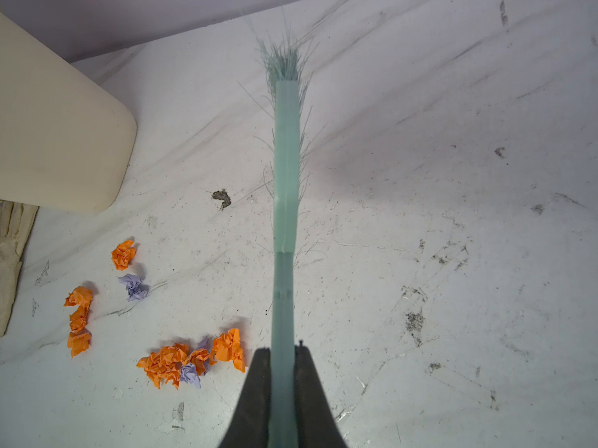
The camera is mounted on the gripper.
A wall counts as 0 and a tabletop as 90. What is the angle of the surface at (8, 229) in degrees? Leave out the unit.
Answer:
86
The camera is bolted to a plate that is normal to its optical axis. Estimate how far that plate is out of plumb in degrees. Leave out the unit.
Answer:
71
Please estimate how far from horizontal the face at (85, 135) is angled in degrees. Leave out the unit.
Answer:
87
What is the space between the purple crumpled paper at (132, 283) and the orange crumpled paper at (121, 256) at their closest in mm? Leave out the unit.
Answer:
24
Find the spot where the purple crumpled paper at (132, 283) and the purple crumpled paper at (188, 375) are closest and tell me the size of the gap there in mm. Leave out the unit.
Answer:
111
